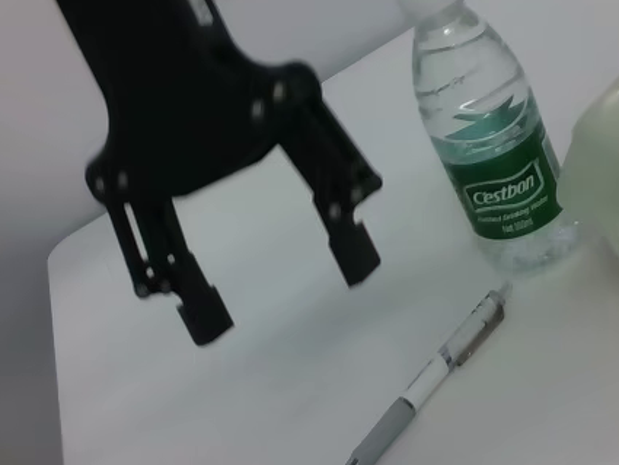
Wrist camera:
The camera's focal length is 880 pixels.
I'd like the distance from the camera to the surface at (439,67). I need it in cm. Round it. Digits only.
=> 45
Would the bottle seen at (490,142) be more than 100 cm from the camera in this shot? Answer yes or no.
=> no
Looking at this photo, what's the depth of the pen seen at (421,389) in cm? Round it. Digits only.
=> 45
How far off is the bottle seen at (490,142) from the pen seen at (421,389) in cm? Round it. Digits only.
=> 13
How far off is the surface at (112,293) from whoever took this picture in cm? Round it. Digits only.
=> 73
camera to the surface at (493,442) distance pls
I need it in cm. Round it. Digits only.
=> 41
Which is closest to the camera between the surface at (580,439) and the surface at (32,66)?
=> surface at (580,439)
